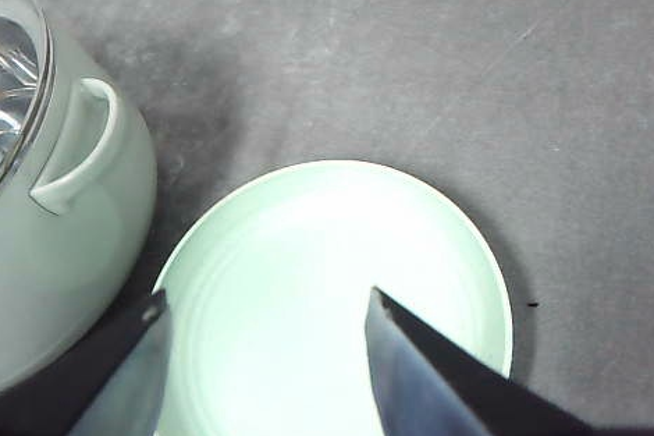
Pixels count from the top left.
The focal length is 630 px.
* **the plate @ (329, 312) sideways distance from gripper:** right 3.4 centimetres
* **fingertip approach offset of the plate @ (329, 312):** 18.5 centimetres
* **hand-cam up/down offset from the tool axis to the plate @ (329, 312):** down 12.2 centimetres
